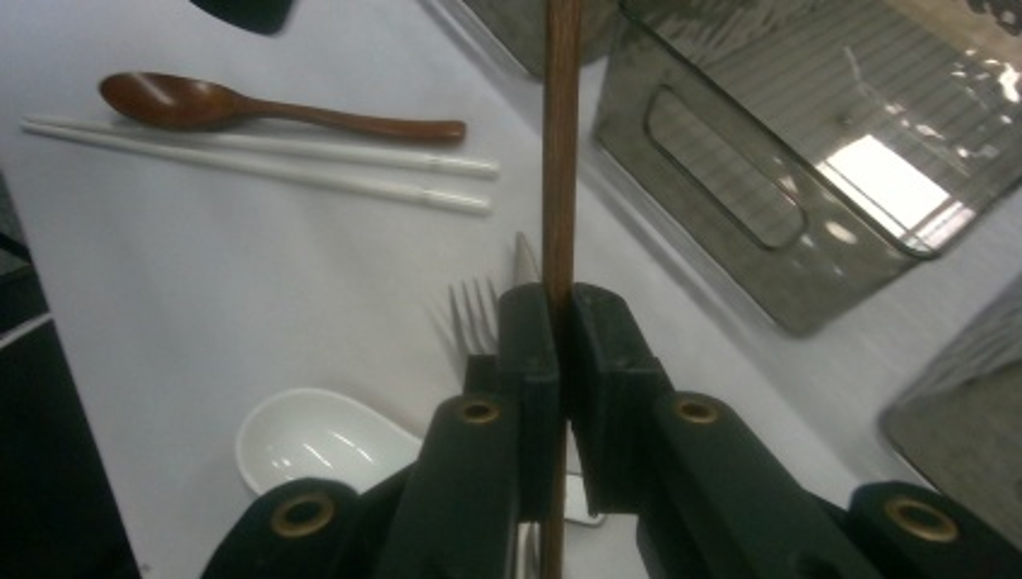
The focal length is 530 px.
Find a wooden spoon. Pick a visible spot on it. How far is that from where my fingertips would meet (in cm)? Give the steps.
Where the fingertips would meet: at (552, 320), depth ≈ 11.2 cm
Wooden spoon: at (181, 102), depth ≈ 26.2 cm
Ahead = object depth − fingertip depth = 26.2 − 11.2 = 15.0 cm
Right of the fingertips ≈ -17.4 cm
Down from the fingertips ≈ -10.1 cm
Straight-line distance = √(ahead² + right² + down²) = √(15.0² + (-17.4)² + (-10.1)²) = 25.1 cm
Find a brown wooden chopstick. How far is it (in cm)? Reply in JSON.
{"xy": [560, 145], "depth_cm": 8.0}
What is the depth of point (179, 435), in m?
0.206
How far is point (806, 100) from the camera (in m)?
0.300
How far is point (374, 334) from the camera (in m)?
0.228
